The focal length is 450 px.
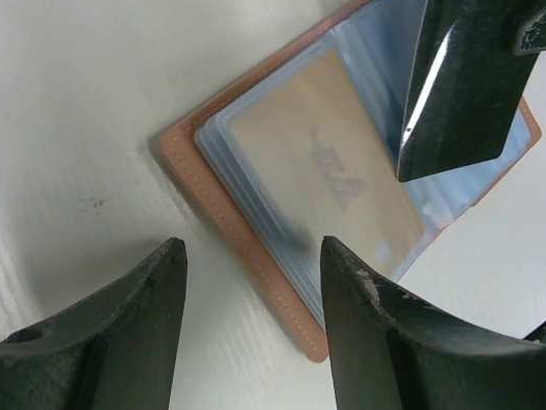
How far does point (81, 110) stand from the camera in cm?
13.5

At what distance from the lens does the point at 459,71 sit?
16.2 cm

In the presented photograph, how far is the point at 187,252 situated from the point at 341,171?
0.062 meters

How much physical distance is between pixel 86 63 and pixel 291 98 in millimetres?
67

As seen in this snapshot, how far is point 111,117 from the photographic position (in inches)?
5.48

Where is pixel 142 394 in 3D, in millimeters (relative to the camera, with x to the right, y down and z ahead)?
(-27, 38, 91)

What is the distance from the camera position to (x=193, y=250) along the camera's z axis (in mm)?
154

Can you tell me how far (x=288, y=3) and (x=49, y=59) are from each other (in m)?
0.086

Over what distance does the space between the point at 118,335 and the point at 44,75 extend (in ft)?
0.302

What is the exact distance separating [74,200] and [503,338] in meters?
0.119

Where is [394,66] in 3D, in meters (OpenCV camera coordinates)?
(0.048, -0.054, 0.176)

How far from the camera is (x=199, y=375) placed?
0.517ft

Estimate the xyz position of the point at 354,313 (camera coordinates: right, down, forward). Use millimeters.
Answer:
(17, 23, 96)

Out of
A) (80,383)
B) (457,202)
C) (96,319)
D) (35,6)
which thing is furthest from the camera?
(457,202)

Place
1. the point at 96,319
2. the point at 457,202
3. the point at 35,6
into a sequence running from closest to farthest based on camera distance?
1. the point at 96,319
2. the point at 35,6
3. the point at 457,202

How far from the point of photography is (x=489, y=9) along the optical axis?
0.493 feet

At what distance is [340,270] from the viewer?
0.369 feet

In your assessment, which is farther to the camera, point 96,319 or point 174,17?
point 174,17

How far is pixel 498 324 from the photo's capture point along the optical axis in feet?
0.743

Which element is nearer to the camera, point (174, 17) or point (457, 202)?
point (174, 17)

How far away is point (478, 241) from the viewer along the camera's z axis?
21.6 cm

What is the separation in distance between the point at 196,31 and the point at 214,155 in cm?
4.4

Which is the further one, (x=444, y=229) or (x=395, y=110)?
(x=444, y=229)
